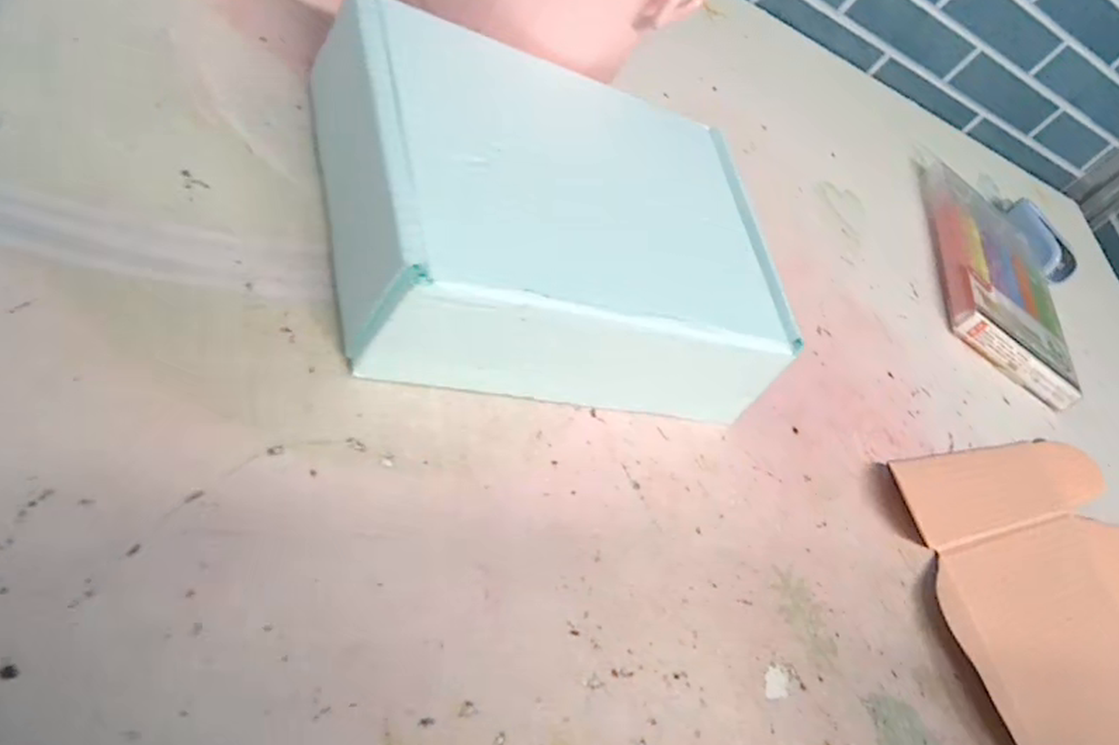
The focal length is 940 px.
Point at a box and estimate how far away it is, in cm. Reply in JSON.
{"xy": [554, 260], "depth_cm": 28.1}
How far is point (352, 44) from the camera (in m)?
0.283
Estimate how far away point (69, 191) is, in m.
0.241
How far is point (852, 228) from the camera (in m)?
0.527
